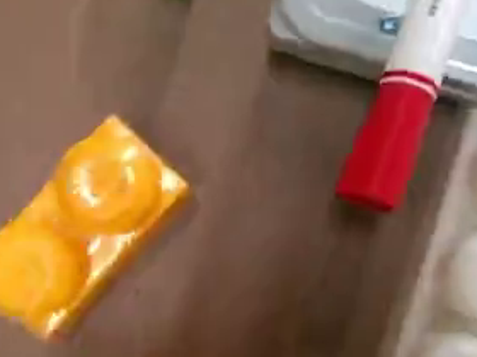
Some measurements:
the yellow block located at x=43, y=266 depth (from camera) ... 17 cm.
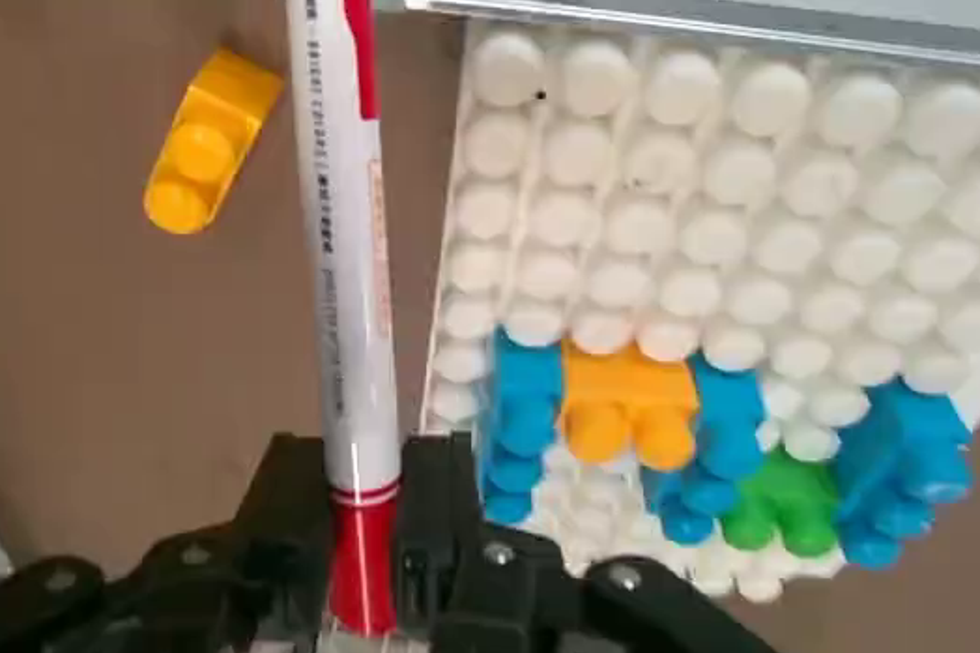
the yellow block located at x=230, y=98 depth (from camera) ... 28 cm.
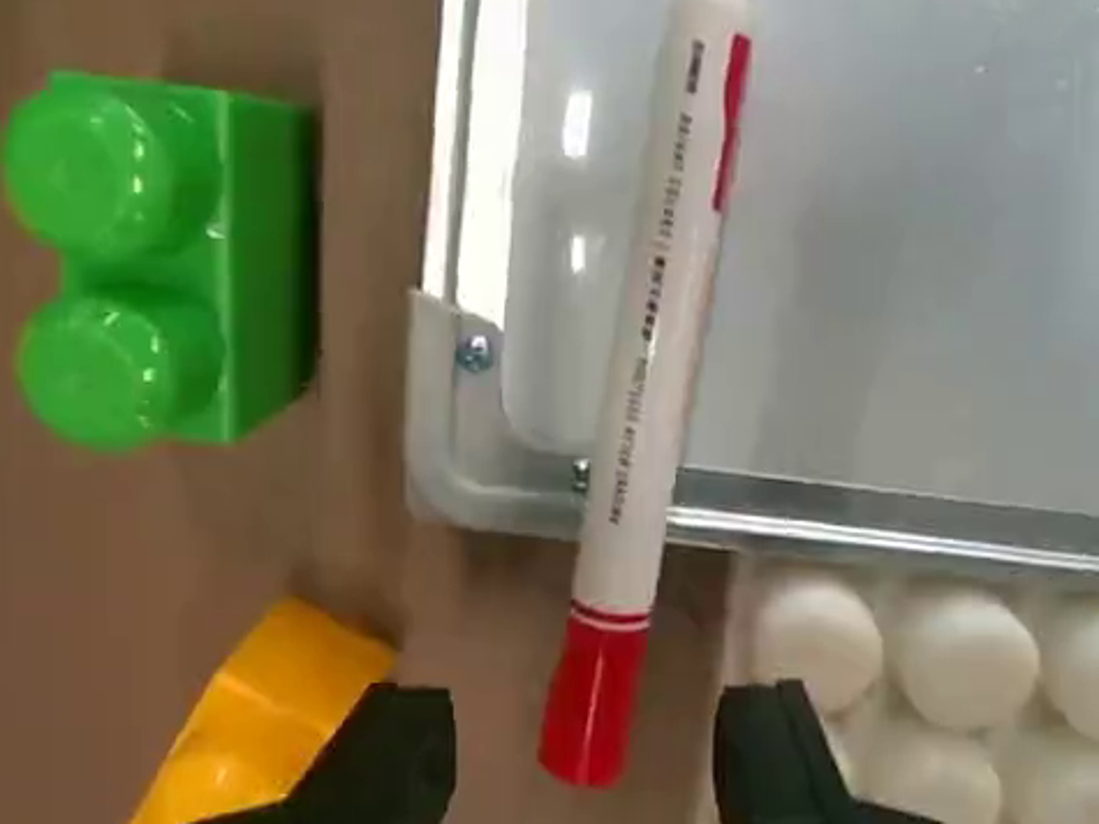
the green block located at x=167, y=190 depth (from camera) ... 14 cm.
